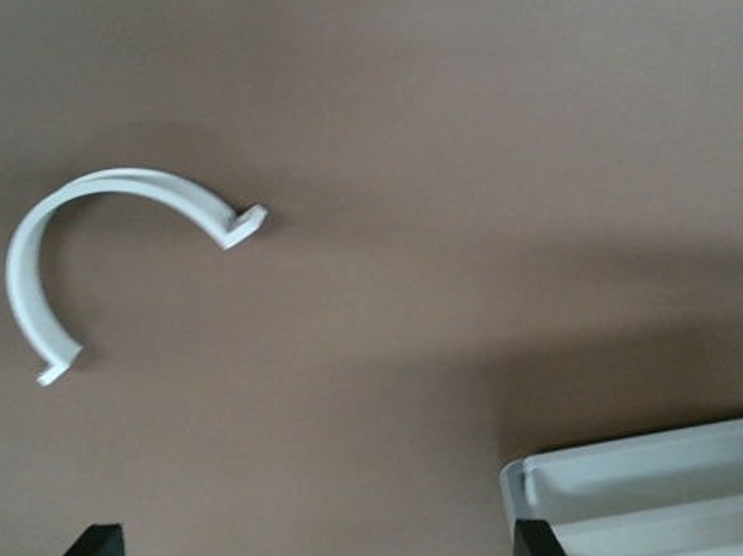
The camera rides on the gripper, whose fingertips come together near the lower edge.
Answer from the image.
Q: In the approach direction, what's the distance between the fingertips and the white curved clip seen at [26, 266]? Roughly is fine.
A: 26 cm or so.
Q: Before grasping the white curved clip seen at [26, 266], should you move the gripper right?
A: Nope
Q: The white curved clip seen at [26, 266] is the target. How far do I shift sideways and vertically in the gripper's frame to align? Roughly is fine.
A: You'd move 21 cm left and 5 cm up.
